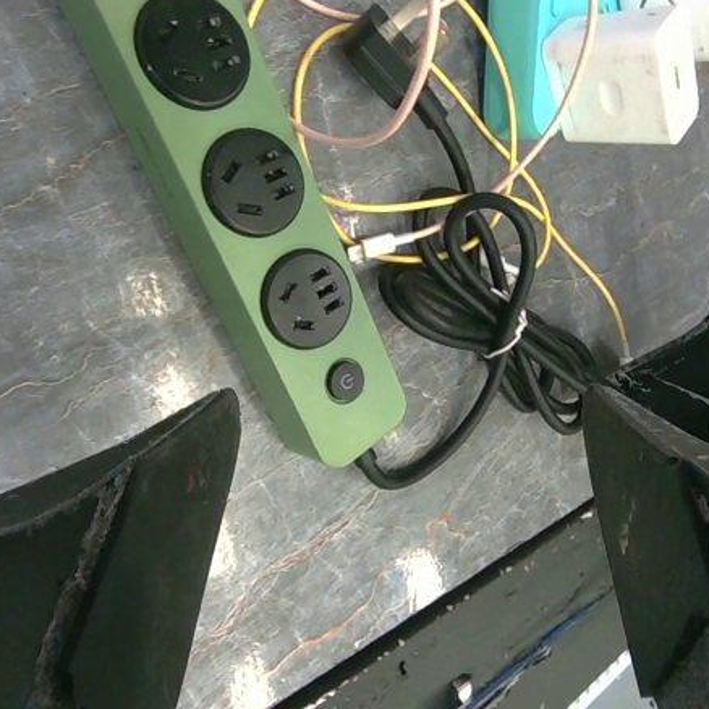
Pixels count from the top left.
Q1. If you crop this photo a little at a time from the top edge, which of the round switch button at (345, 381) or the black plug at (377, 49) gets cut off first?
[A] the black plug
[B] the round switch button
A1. [A] the black plug

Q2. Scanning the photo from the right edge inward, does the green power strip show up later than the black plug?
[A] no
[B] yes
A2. [B] yes

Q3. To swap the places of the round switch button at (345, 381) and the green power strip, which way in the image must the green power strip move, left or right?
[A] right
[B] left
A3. [A] right

